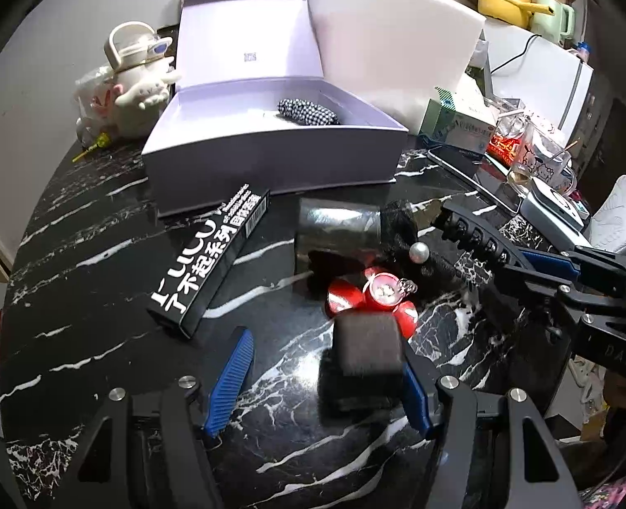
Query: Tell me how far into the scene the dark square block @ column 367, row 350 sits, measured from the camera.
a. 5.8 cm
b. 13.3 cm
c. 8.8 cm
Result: c
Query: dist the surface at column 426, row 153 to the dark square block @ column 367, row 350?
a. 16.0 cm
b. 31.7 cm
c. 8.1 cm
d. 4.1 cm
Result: b
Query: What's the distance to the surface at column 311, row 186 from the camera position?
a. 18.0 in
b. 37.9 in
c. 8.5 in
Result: c
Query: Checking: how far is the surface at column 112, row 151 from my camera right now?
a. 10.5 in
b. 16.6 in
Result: a
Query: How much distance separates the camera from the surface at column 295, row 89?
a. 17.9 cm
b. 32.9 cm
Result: b
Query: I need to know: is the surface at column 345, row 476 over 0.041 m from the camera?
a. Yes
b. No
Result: a
